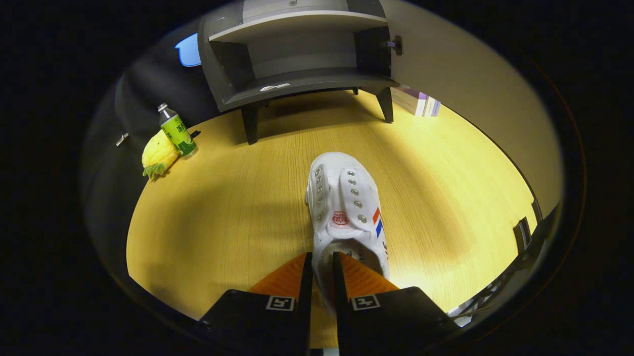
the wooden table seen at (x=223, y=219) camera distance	0.216 m
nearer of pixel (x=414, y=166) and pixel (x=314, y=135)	Pixel (x=414, y=166)
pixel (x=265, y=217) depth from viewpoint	0.212 m
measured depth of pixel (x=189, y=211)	0.231 m
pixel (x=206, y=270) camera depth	0.160 m
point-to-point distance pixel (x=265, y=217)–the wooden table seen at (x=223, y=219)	0.074 m
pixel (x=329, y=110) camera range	0.390 m
